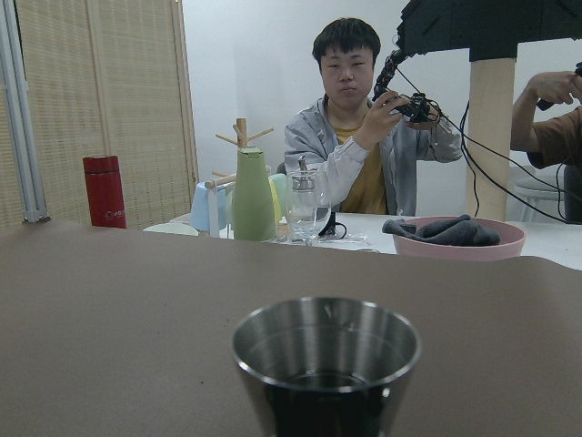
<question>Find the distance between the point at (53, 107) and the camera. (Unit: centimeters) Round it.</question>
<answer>Close to 137 centimeters.</answer>
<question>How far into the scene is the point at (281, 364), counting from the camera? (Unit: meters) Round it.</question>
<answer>Maybe 0.13 meters.</answer>
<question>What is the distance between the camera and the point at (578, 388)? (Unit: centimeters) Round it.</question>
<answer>I'd estimate 26 centimeters.</answer>
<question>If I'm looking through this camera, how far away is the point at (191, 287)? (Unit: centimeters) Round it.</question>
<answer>Roughly 46 centimeters.</answer>
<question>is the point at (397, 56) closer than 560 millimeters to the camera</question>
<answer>Nope.</answer>
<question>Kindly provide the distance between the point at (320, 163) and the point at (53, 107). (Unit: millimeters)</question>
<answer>It's about 888 millimeters.</answer>
